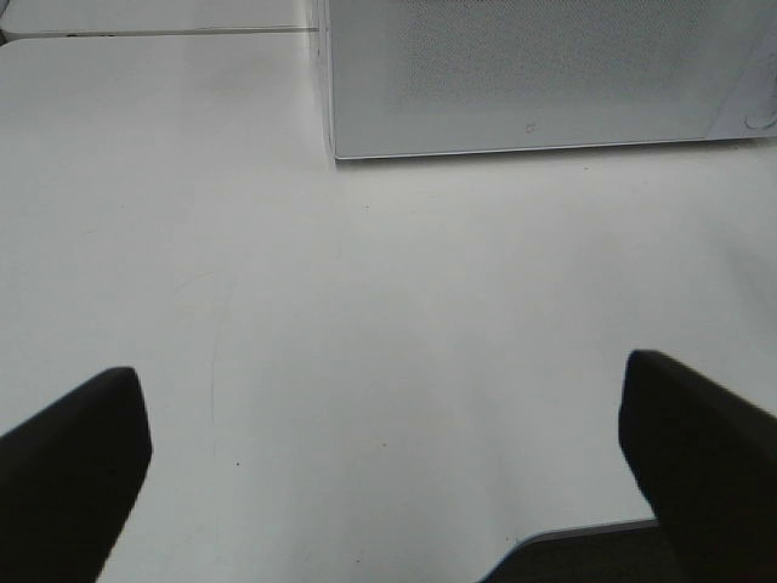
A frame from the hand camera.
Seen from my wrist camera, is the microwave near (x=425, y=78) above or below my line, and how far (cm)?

up: 4.1

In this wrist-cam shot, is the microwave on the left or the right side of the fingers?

right

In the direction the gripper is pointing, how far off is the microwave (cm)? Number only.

40.9

